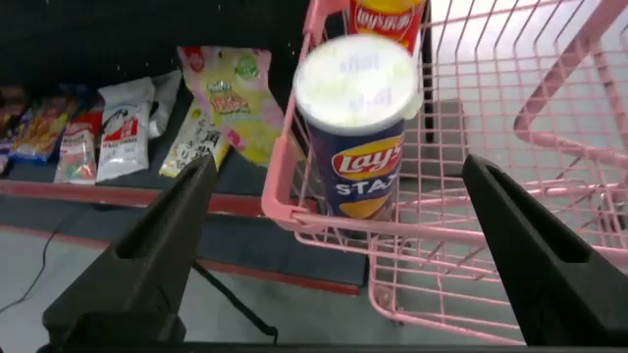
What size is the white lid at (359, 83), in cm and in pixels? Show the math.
Real size ≈ 6.8 cm
Opposite edges: (296, 95), (417, 74)
Apparent size = √((417 - 296)² + (95 - 74)²) = 123 px
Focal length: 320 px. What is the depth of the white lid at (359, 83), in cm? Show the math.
Distance = focal length · real size / apparent size = 320 · 6.8 / 123 = 17.7 cm
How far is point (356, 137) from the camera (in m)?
0.179
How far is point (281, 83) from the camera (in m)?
0.437
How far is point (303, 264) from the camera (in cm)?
89.0
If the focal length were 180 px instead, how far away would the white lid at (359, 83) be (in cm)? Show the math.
Distance = focal length · real size / apparent size = 180 · 6.8 / 123 = 10.0 cm
